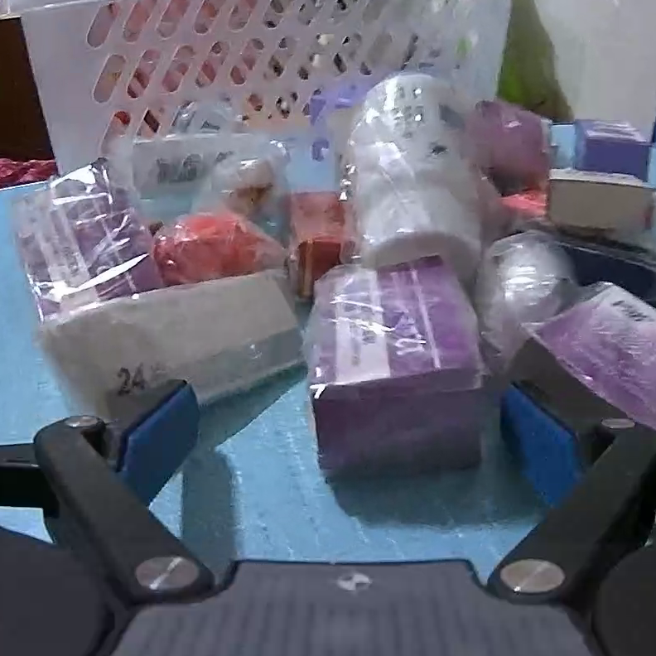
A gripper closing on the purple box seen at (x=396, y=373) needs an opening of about 3.9 cm.
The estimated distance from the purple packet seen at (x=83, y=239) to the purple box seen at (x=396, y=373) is 11.6 cm.
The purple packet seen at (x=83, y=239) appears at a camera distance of 19.0 cm.
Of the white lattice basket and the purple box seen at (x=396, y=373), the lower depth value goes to the purple box.
